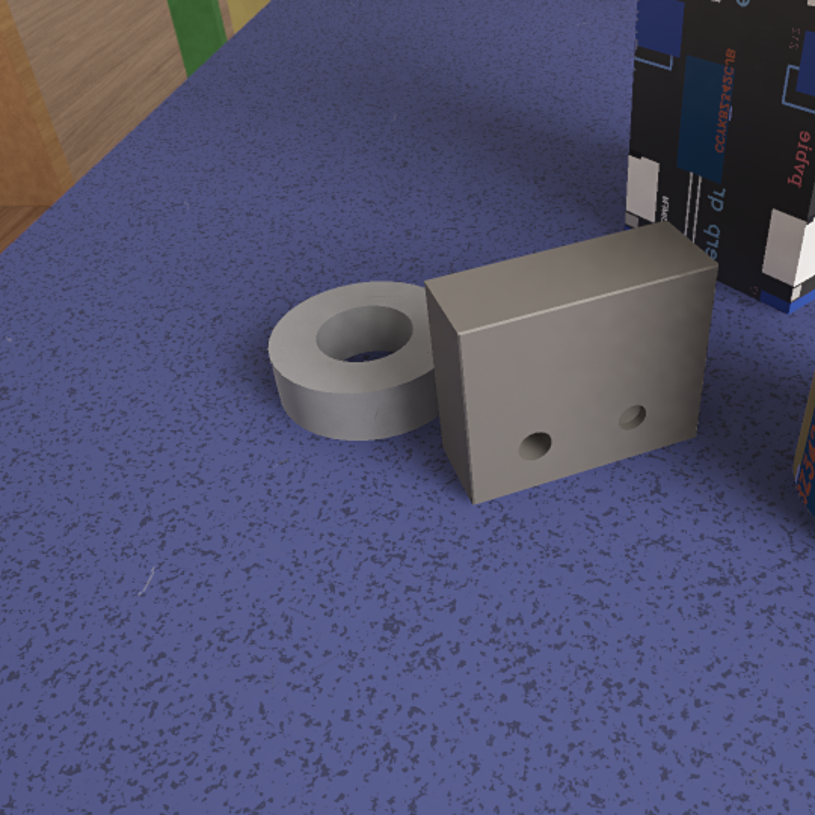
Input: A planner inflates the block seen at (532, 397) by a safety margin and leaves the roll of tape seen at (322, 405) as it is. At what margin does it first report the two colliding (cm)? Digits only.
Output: 1.3
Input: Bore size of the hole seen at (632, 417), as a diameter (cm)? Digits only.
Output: 0.9
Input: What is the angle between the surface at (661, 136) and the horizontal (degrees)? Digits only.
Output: 90
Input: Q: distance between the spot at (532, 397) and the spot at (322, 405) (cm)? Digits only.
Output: 7.1
